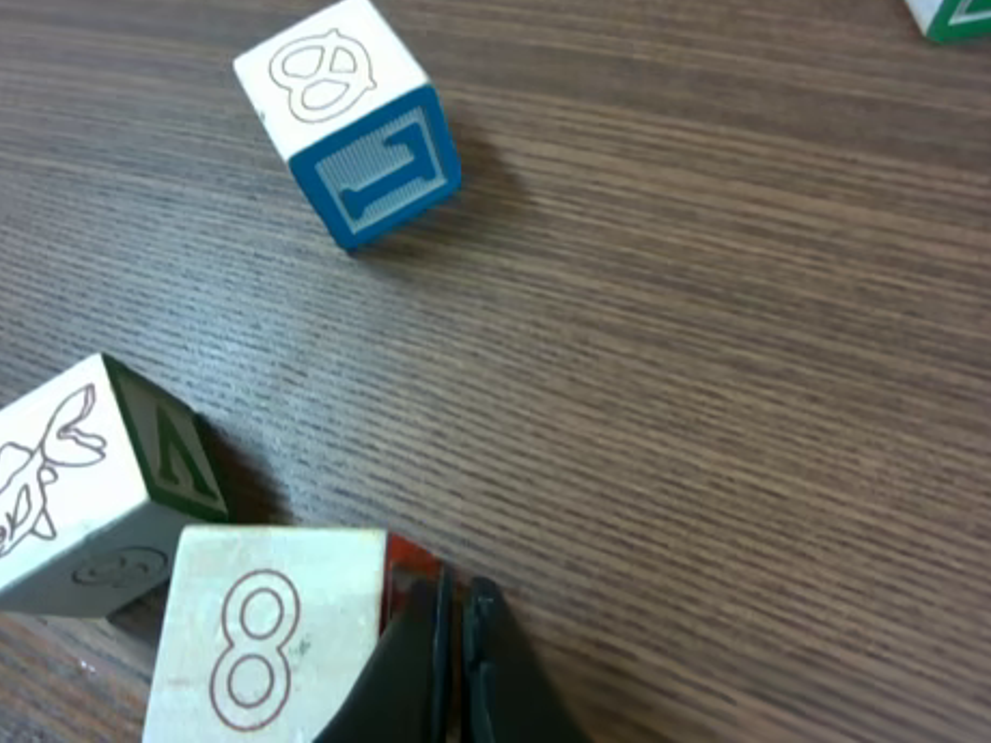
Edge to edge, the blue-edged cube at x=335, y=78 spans 2.8 cm.
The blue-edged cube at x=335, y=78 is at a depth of 12.5 cm.
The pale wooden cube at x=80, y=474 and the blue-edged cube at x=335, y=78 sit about 7.9 cm from each other.
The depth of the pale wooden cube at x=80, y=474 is 10.4 cm.
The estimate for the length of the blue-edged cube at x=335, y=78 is 4.2 cm.
